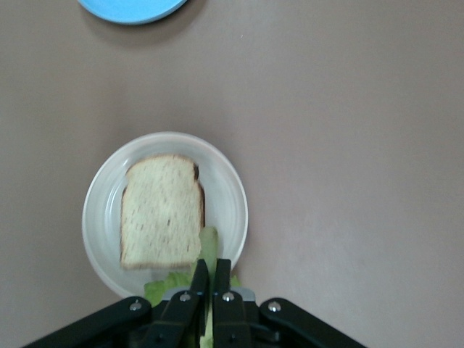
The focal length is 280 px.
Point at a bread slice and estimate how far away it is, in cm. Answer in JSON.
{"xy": [163, 196], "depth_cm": 33.4}
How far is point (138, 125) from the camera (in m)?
0.368
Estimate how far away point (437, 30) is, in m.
0.352
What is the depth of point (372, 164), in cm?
33.6
